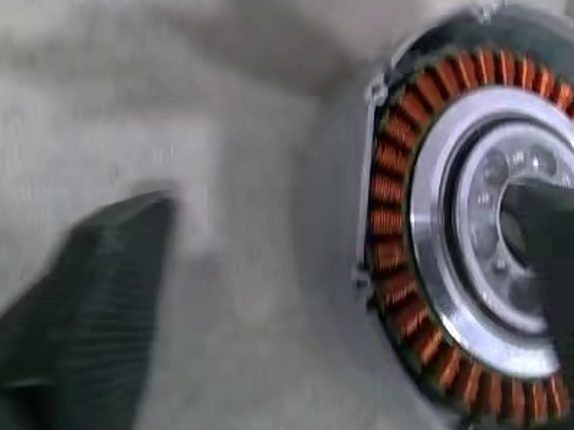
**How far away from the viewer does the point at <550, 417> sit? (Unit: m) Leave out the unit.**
0.122

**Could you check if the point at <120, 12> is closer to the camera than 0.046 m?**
No.

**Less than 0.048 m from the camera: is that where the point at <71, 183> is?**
No.

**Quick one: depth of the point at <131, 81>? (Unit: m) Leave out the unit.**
0.112

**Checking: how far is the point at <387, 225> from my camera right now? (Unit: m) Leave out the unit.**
0.115

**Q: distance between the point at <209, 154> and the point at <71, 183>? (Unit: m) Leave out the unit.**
0.027

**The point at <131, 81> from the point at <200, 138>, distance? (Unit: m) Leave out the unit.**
0.018

